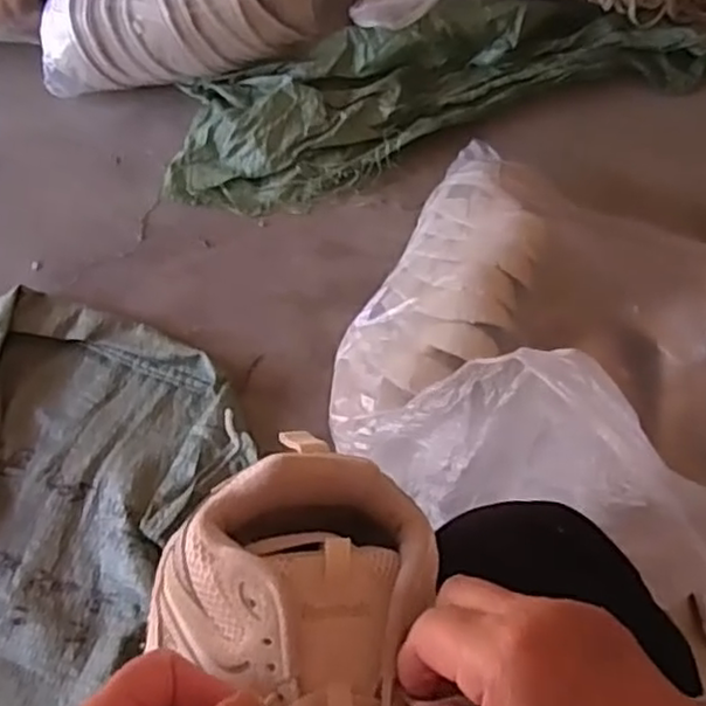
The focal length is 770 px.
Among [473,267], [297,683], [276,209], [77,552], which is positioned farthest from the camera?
[276,209]

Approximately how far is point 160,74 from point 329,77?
0.760 ft

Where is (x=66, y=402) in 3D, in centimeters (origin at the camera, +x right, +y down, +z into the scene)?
(-32.1, 5.2, 86.4)

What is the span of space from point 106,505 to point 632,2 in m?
0.931

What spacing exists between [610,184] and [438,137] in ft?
0.774

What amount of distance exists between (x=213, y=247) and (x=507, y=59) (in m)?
0.488

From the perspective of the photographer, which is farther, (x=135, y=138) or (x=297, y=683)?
(x=135, y=138)

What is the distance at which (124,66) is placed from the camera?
99.5 centimetres

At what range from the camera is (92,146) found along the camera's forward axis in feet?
3.433

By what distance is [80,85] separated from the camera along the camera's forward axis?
1055mm

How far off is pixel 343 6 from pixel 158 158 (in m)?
0.333

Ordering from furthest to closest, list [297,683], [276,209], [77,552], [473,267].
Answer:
1. [276,209]
2. [77,552]
3. [473,267]
4. [297,683]

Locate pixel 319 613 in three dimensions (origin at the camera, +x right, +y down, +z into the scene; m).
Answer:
(-0.014, 0.106, 0.330)

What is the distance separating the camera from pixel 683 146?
102.0 cm

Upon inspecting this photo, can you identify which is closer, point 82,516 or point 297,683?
point 297,683

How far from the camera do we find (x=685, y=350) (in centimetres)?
69.2

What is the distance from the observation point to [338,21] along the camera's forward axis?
1.025 m

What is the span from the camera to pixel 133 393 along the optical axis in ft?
2.811

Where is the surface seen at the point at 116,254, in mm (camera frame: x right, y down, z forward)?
(-296, -126, 949)

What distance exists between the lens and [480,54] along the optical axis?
1.037m

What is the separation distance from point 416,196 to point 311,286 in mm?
192

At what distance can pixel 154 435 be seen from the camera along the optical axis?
839mm

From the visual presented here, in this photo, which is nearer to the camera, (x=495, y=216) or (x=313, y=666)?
(x=313, y=666)
